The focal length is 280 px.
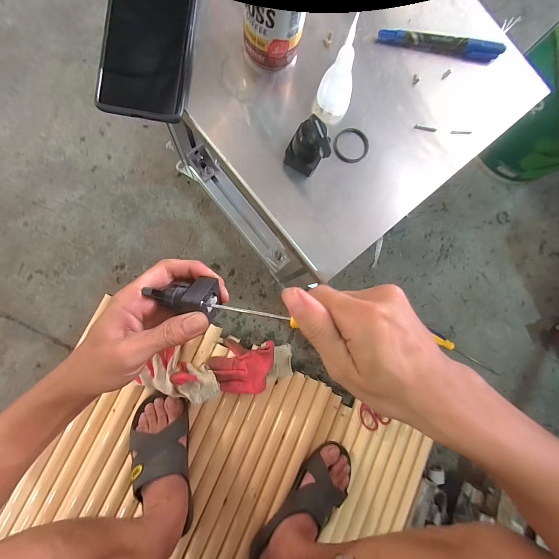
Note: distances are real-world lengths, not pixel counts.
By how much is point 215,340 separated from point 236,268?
15.9cm

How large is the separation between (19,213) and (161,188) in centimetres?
28.3

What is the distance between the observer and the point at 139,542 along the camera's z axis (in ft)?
1.019

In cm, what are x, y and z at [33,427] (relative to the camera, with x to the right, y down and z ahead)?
(-19.4, 11.6, 22.4)

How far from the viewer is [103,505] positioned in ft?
1.675

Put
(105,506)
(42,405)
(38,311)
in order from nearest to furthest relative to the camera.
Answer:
(42,405) < (105,506) < (38,311)

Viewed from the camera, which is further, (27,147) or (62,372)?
(27,147)

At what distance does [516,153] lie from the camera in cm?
62.8

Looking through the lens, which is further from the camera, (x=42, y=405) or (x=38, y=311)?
(x=38, y=311)

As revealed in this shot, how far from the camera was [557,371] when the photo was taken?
2.299 feet

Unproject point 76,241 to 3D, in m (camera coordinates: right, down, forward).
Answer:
(-0.418, -0.077, 0.585)

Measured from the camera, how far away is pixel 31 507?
51.1cm

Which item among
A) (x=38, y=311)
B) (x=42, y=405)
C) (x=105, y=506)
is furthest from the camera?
(x=38, y=311)

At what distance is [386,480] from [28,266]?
0.859 meters

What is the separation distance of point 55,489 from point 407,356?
0.688 metres

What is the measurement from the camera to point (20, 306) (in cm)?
55.8

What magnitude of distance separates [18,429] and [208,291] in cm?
18.0

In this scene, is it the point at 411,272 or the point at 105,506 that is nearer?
the point at 105,506

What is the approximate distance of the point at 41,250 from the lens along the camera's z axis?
0.574 meters

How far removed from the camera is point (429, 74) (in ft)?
0.991

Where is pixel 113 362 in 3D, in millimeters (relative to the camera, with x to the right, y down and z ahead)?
(-123, 61, 210)

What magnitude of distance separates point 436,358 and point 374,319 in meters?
0.057

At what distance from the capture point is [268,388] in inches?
22.10
